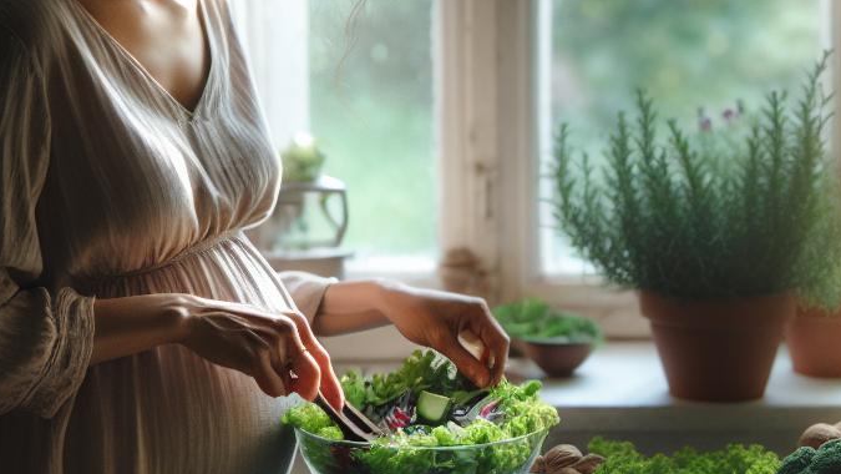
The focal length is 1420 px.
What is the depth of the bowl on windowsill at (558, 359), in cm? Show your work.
Edges: (515, 344), (592, 344)
True span ~ 13.0 cm
Apparent span = 592 - 515 = 77 px
Distance from the camera = focal length * true span / apparent span = 1420 * 13.0 / 77 = 239.7 cm
